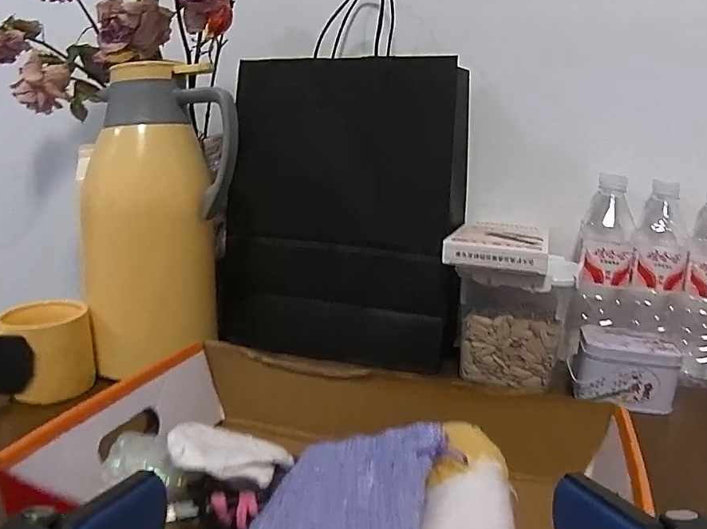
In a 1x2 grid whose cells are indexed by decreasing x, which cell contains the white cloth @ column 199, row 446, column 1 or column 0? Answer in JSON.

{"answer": "column 1"}

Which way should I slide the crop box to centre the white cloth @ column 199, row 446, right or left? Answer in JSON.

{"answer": "left"}

